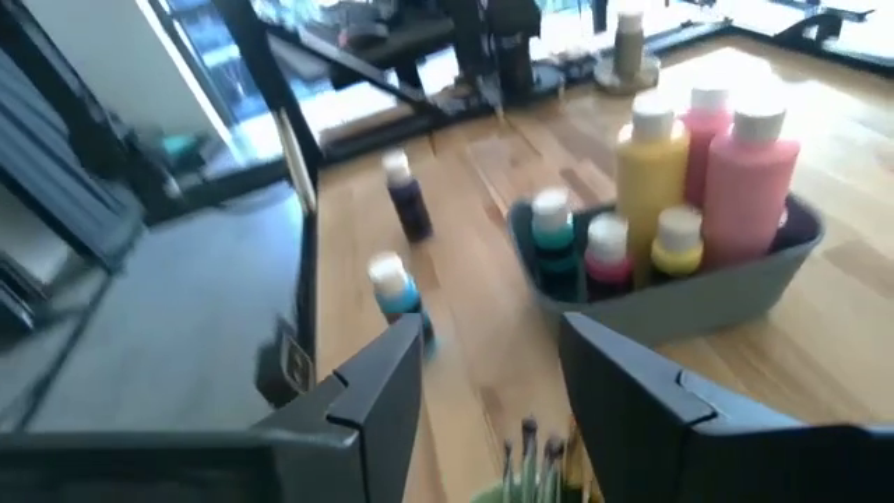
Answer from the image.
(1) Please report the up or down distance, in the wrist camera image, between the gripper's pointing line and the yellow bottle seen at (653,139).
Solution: Up 19 millimeters
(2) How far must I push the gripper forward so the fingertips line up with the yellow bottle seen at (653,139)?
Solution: 219 millimeters
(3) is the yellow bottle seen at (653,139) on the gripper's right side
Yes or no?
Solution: Yes
